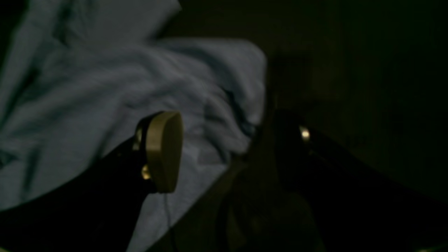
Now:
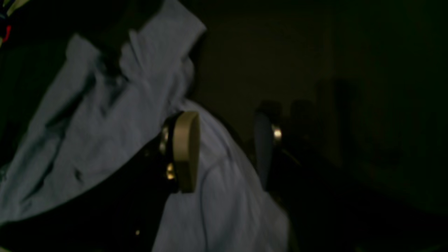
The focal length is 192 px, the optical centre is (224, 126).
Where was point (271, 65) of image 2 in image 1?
[264, 23]
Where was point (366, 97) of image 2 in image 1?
[377, 56]
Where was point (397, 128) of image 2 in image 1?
[411, 90]
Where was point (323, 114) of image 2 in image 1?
[329, 79]
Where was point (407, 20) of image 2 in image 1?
out of view
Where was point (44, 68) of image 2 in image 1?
out of view
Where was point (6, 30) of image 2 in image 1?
out of view
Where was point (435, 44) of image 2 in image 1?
out of view
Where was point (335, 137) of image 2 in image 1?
[345, 105]
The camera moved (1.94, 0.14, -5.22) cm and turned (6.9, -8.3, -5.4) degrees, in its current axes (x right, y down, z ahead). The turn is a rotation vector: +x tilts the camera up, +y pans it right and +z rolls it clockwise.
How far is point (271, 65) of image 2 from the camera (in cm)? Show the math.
In image 1: (264, 23)
Lens distortion: small
Without the rotation = (264, 23) rotated by (-6.9, 8.3, 5.4) degrees = (300, 53)
Shift in x = 300 − 271 = 29 px
Pixels from centre = 300 − 224 = 76 px
Depth = (focal length × move right − pixels from centre × move ahead) / shift = (192 × 1.94 − 76 × (-5.22)) / 29 = (372.48 − (-396.72)) / 29 = 769.2 / 29 = 26.5 cm
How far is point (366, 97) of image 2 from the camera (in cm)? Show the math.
In image 1: (377, 56)
Lens distortion: small
Without the rotation = (377, 56) rotated by (-6.9, 8.3, 5.4) degrees = (428, 91)
Shift in x = 428 − 366 = 62 px
Pixels from centre = 428 − 224 = 204 px
Depth = (focal length × move right − pixels from centre × move ahead) / shift = (192 × 1.94 − 204 × (-5.22)) / 62 = (372.48 − (-1064.88)) / 62 = 1437.36 / 62 = 23.2 cm
